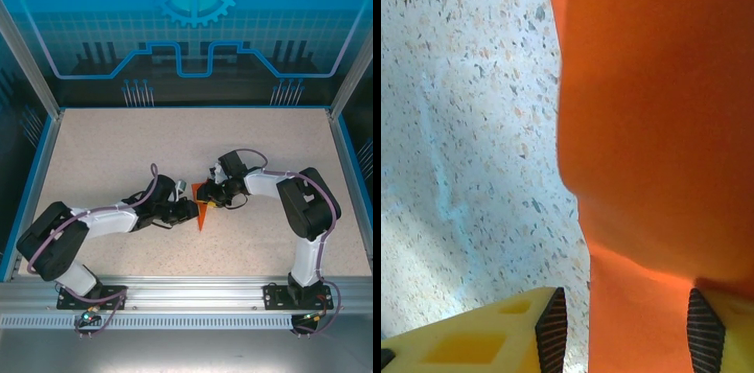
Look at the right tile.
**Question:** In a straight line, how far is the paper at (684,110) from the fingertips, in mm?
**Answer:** That's about 47 mm.

